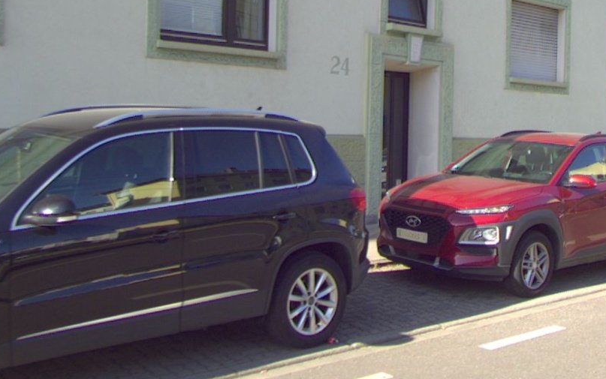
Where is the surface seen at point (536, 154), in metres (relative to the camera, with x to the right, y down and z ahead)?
(2.52, -0.35, 7.88)

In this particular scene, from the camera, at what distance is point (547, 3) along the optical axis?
46.2ft

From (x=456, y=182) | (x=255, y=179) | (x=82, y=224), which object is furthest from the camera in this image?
(x=456, y=182)

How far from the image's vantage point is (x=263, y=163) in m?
5.43

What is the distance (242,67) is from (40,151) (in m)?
5.57

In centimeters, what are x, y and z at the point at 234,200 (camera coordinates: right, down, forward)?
(-45, 7, 499)

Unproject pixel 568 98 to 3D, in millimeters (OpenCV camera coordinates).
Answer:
(5260, -1719, 14417)

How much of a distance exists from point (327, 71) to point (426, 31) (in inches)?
82.9

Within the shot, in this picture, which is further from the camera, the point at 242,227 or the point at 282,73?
the point at 282,73

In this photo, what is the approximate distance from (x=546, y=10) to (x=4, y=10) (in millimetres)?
10139

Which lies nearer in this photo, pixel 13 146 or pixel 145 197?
pixel 13 146

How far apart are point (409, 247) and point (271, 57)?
3780mm

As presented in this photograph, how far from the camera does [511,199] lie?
702cm

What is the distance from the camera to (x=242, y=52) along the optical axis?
979cm

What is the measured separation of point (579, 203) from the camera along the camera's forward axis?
7533 millimetres

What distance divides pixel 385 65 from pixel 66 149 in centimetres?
835

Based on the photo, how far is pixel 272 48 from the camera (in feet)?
33.0

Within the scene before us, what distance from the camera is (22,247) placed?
4159mm

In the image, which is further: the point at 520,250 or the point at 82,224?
the point at 520,250

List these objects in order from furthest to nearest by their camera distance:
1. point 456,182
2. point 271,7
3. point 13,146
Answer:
point 271,7 > point 456,182 > point 13,146

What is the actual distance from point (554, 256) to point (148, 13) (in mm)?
5378

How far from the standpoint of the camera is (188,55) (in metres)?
9.34

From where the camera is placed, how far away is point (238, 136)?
5113mm
